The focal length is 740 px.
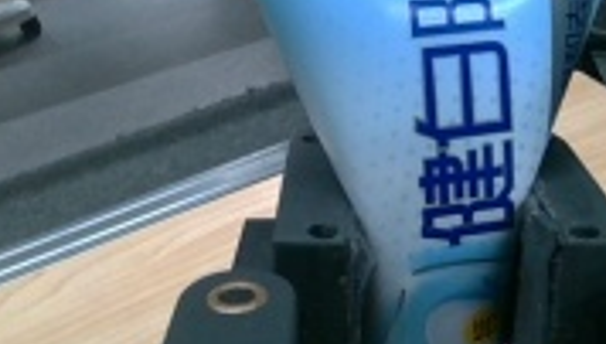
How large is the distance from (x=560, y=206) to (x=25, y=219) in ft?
5.007

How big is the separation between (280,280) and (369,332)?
2.0 centimetres

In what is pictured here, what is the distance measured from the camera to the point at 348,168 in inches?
3.33

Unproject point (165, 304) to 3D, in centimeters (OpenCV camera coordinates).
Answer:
(-7.9, 7.6, 43.7)

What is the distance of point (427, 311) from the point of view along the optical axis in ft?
0.289

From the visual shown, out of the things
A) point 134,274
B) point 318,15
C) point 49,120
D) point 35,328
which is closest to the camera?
point 318,15

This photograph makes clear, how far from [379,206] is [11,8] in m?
2.055

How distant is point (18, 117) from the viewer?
1.730m

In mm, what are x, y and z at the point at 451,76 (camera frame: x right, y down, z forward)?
(16, -10, 80)

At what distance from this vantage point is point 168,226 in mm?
488

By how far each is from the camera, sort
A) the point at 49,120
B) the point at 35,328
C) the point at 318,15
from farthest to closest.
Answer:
the point at 49,120, the point at 35,328, the point at 318,15

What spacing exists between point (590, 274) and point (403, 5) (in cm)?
3.4

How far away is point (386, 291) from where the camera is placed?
8.8cm

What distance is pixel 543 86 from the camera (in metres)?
0.081

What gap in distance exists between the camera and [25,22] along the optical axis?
2019 millimetres

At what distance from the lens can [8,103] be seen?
1.784m

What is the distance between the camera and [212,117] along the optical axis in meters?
1.708

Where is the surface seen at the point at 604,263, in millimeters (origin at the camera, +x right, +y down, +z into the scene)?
(31, 9, 75)

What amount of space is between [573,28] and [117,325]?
386 mm

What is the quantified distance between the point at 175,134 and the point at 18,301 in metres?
1.241

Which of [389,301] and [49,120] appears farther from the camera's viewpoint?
[49,120]

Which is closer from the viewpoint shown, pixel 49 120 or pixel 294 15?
pixel 294 15

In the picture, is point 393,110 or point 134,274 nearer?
point 393,110
